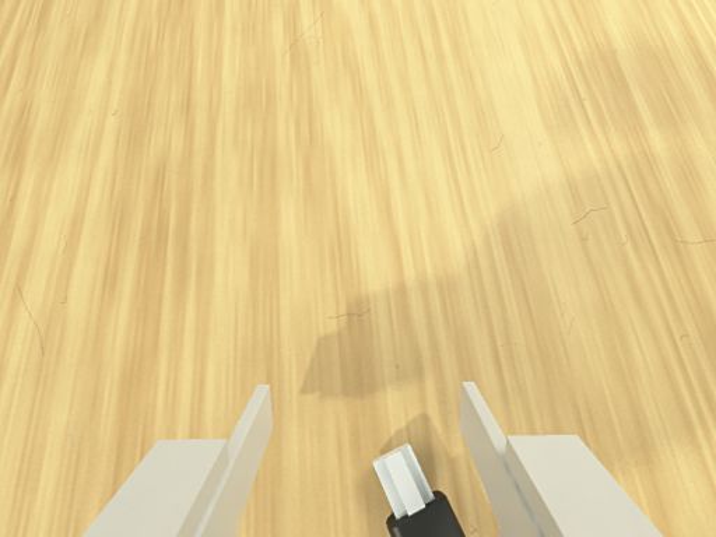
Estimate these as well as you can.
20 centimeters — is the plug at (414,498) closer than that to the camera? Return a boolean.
true
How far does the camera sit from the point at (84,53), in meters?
The point at (84,53) sits about 0.174 meters away.
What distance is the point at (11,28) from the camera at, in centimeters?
The camera is 18.0 centimeters from the point at (11,28).
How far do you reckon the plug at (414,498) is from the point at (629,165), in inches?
Roughly 5.8 inches in a straight line.
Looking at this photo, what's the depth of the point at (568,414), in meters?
It's roughly 0.120 meters from the lens.
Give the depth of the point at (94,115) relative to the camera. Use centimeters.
The camera is 16.2 centimeters from the point at (94,115).
